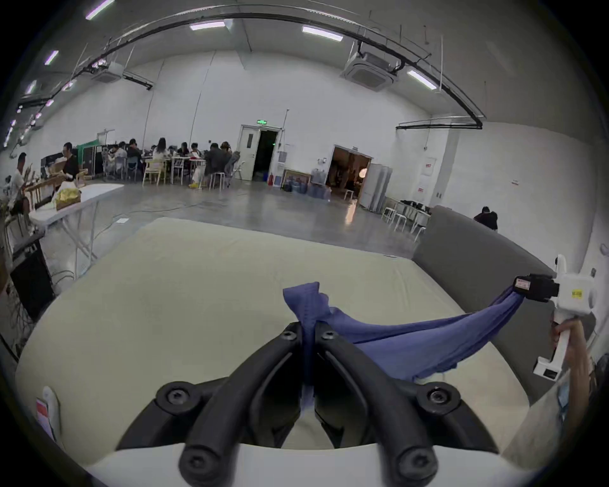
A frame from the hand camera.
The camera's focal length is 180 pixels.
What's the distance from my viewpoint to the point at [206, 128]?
Around 514.9 centimetres.
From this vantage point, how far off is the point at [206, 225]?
The camera is 105.2 centimetres from the point at [206, 225].
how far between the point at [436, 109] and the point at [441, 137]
It's about 131.5 centimetres.
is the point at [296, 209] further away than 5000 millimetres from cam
nope
